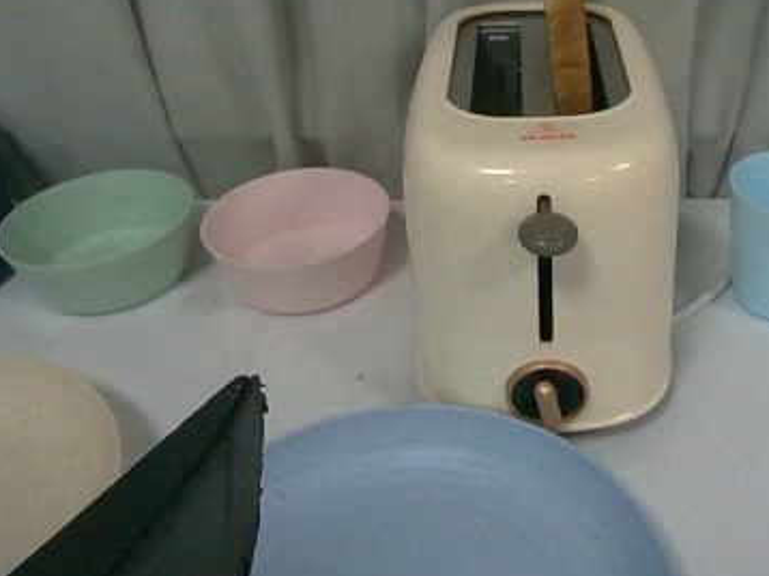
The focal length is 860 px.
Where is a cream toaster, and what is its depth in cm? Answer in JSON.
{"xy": [540, 211], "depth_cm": 35.3}
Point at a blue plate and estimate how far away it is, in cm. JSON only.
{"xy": [445, 549], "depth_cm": 37.4}
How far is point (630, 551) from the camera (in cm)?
35.8
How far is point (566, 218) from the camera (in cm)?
35.0
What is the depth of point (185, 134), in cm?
59.9
